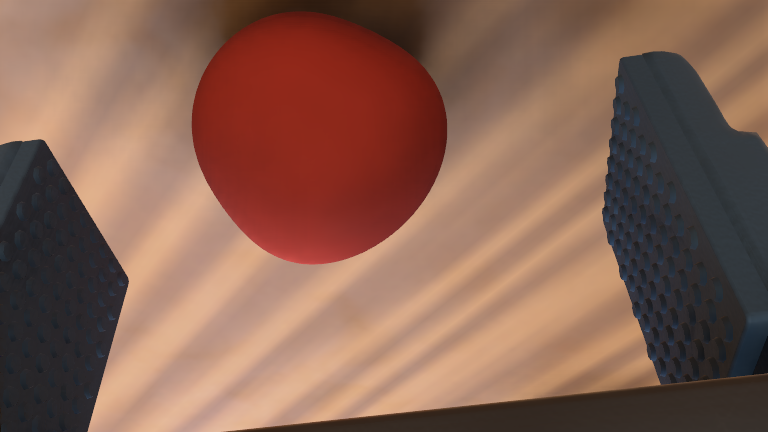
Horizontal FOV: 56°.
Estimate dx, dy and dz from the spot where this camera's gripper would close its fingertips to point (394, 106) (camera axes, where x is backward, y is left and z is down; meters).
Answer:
(0.005, -0.009, -0.013)

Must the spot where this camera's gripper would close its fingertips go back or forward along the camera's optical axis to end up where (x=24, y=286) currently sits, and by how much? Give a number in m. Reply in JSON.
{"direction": "back", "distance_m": 0.021}

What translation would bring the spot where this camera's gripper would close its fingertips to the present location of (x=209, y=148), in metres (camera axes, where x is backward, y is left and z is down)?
(-0.004, 0.025, -0.006)

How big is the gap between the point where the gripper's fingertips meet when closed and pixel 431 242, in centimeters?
7.8

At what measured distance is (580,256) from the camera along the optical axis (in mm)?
212

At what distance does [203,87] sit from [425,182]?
46mm

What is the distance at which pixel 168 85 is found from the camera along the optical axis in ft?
0.539

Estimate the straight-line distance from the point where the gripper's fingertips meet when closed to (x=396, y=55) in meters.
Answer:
0.026

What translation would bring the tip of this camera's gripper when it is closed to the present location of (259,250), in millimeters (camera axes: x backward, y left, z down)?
(-74, 28, 16)

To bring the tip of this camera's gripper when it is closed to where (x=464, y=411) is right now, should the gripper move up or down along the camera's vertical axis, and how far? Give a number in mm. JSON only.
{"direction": "down", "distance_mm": 24}

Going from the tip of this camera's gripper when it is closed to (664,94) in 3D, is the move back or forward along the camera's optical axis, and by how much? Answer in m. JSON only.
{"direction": "back", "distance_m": 0.026}

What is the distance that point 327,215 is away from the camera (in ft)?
0.421

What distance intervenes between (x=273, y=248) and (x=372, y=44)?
43mm

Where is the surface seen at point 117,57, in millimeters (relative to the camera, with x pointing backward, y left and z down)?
(-159, 59, -35)

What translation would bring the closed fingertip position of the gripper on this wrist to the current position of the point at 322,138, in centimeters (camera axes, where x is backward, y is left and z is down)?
(0.7, 0.3, -0.7)

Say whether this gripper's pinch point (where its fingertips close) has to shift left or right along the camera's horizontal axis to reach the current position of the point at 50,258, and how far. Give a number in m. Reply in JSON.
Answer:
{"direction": "left", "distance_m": 0.047}

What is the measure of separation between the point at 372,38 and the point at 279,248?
4.3 cm

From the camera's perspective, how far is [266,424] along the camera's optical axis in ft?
0.897

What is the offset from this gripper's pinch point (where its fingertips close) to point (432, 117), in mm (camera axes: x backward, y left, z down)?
(-1, -16, -12)

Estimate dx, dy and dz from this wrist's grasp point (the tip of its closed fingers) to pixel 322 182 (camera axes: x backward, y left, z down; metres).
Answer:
(0.005, 0.003, 0.000)
